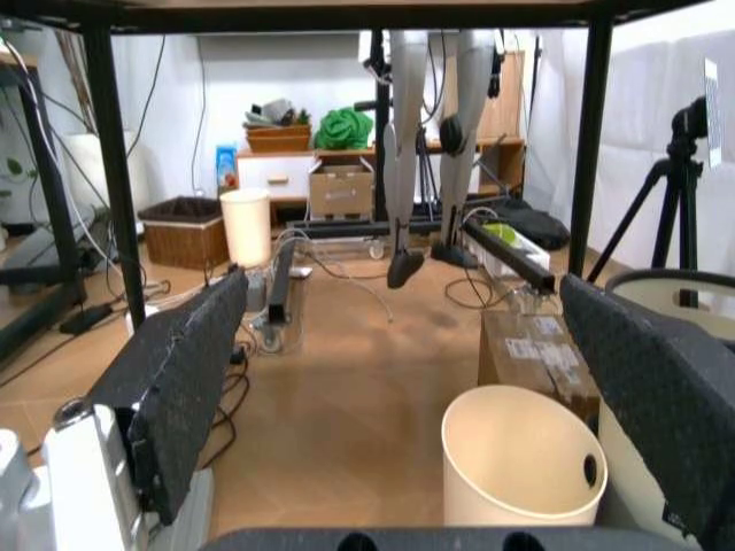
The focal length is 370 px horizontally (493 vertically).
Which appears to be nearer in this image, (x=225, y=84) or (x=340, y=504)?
(x=340, y=504)

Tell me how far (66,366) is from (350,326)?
3.126 ft

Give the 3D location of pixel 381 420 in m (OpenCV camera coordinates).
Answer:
(0.041, 0.286, 0.999)

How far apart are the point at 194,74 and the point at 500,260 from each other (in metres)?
2.055

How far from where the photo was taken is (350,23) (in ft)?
2.730

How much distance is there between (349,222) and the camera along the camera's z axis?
2008mm

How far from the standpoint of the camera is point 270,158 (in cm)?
221.3

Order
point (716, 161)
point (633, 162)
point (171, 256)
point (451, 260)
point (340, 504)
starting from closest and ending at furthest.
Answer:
point (340, 504) < point (716, 161) < point (451, 260) < point (633, 162) < point (171, 256)

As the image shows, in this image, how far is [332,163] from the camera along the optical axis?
2.263 meters

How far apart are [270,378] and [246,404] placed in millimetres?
114

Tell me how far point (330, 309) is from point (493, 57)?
2.920ft

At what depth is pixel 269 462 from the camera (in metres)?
0.887

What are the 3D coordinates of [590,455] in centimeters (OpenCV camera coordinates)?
(32.7, 19.3, 53.9)

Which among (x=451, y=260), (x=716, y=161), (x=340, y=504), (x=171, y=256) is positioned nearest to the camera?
(x=340, y=504)

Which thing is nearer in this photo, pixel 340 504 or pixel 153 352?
pixel 153 352

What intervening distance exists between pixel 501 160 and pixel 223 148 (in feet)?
5.907

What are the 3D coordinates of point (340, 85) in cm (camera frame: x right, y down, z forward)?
(-17.4, -96.0, 245.3)

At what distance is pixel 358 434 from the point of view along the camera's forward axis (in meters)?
0.958

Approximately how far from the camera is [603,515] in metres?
0.532

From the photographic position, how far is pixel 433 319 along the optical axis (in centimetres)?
144.6

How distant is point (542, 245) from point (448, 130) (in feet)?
3.461

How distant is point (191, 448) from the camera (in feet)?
0.274

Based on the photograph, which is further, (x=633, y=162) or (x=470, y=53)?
(x=633, y=162)
